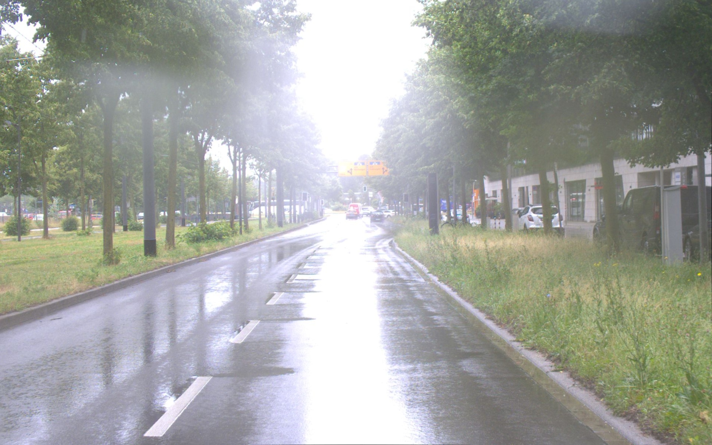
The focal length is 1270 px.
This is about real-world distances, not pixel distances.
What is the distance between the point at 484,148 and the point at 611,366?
40.2 m

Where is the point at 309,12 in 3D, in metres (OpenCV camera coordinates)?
(-1.41, -6.50, 40.32)

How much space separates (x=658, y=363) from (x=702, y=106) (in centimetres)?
1477

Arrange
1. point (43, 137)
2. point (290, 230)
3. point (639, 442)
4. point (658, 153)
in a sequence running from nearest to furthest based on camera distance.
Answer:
1. point (639, 442)
2. point (658, 153)
3. point (43, 137)
4. point (290, 230)

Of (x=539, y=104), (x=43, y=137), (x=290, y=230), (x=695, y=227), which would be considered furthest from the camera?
(x=290, y=230)

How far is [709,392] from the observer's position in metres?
7.85

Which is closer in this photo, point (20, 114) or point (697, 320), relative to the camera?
point (697, 320)

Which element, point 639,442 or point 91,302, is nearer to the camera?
point 639,442

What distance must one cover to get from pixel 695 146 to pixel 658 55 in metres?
8.97

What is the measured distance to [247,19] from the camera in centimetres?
3113

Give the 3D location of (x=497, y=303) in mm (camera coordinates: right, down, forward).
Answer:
(2078, 1235, 18365)

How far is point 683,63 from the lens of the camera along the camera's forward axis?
1829 cm

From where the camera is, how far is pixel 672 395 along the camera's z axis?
8782 millimetres

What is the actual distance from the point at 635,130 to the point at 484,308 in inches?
408

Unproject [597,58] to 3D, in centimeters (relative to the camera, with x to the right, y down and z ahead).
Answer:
(405, -263, 2110)

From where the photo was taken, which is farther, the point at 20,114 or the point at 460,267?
the point at 20,114

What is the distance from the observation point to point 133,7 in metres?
20.7

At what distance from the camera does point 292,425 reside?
882cm

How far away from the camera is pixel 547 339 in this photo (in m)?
13.2

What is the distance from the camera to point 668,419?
323 inches

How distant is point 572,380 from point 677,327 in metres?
1.73

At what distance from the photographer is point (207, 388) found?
35.3 ft

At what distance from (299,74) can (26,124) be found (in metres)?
29.1
